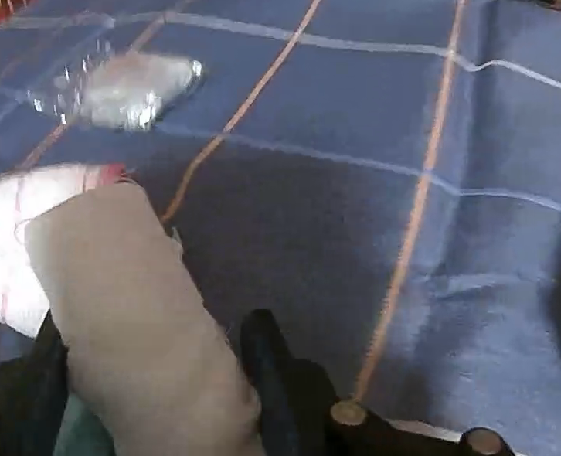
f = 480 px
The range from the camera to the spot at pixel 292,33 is 259 mm.
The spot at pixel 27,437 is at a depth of 67 mm.
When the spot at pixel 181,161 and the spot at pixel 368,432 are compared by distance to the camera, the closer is the spot at pixel 368,432.
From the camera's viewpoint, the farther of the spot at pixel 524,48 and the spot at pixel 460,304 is the spot at pixel 524,48.
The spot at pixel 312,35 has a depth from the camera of 256 mm.
